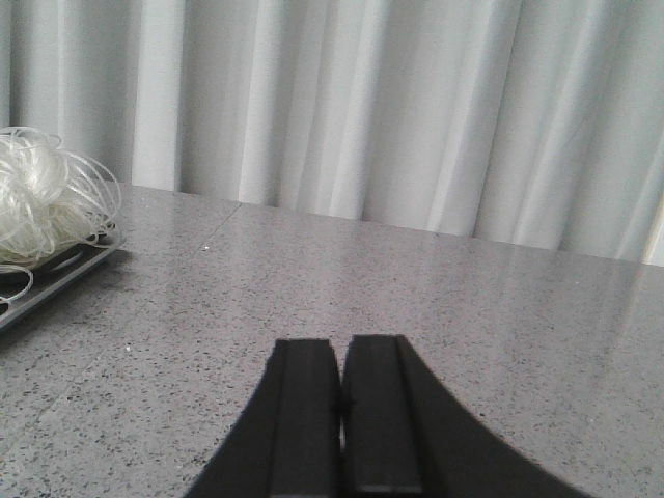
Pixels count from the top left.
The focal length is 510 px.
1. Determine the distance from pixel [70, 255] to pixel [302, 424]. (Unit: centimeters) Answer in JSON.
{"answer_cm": 34.6}
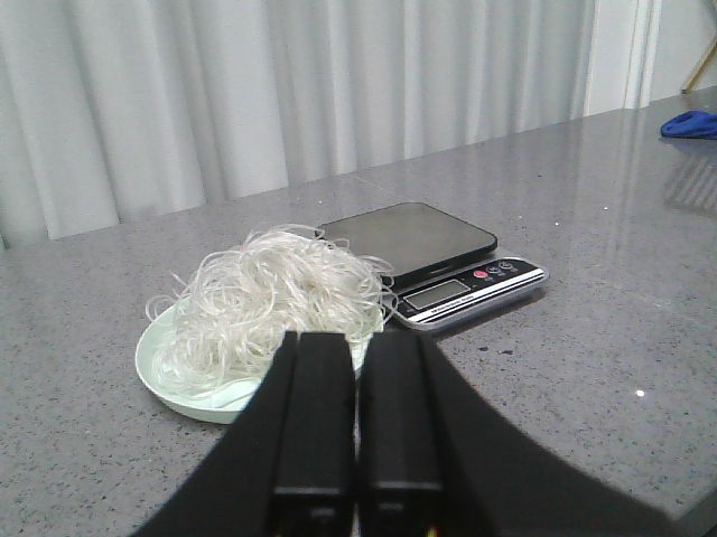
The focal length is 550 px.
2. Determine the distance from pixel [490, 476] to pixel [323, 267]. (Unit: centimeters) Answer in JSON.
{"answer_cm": 34.9}
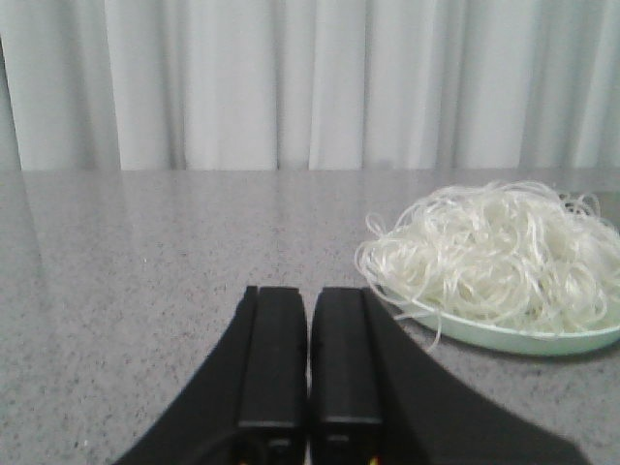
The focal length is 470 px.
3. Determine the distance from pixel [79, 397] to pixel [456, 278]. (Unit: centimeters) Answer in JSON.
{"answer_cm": 23.3}
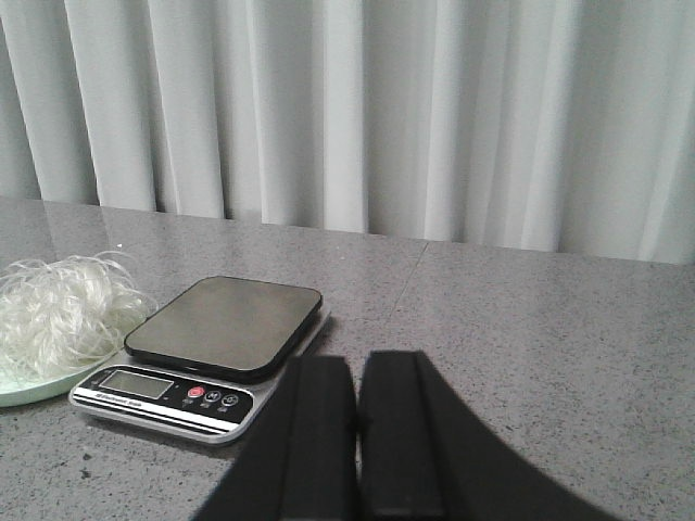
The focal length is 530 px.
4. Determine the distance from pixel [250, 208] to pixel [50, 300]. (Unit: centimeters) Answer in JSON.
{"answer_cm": 41.7}
